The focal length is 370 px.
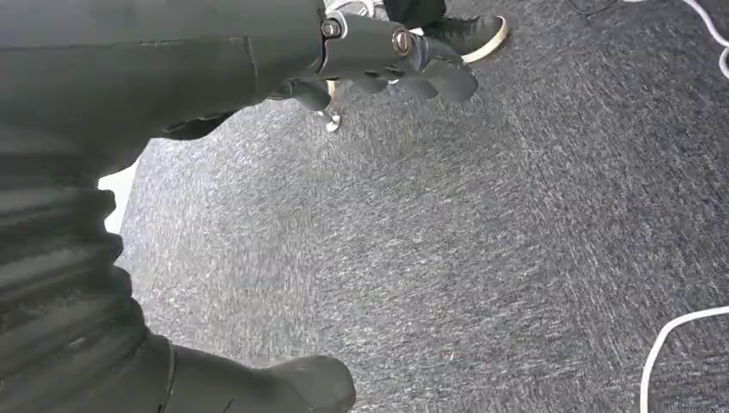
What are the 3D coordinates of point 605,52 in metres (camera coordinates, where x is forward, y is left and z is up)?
(0.464, -0.299, 0.198)

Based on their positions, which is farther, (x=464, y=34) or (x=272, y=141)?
(x=272, y=141)

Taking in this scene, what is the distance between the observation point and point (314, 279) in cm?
62.2

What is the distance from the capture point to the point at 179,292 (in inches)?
32.32

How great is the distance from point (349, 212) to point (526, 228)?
0.936 feet

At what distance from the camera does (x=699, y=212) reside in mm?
364

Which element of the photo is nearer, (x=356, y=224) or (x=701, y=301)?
(x=701, y=301)

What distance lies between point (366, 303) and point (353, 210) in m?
0.157

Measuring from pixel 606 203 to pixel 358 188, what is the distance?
1.186 feet

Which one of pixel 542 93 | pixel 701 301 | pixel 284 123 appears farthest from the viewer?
pixel 284 123

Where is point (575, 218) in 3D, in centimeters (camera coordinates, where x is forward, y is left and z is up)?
(42.8, -23.9, -1.2)

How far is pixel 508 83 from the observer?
532 mm

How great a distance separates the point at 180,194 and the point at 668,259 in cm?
98.8

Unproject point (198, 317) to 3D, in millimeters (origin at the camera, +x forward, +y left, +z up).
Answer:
(759, 359, -227)

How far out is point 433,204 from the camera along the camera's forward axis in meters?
0.543

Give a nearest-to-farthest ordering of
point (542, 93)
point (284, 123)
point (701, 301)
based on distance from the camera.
point (701, 301) → point (542, 93) → point (284, 123)

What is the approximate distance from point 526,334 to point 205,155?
32.94 inches

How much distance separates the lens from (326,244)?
63.0cm

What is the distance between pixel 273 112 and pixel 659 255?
2.424 ft

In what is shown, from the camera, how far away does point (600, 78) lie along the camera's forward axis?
1.506 ft

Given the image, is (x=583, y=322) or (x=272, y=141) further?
(x=272, y=141)

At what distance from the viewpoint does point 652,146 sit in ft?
1.327

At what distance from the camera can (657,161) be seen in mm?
397
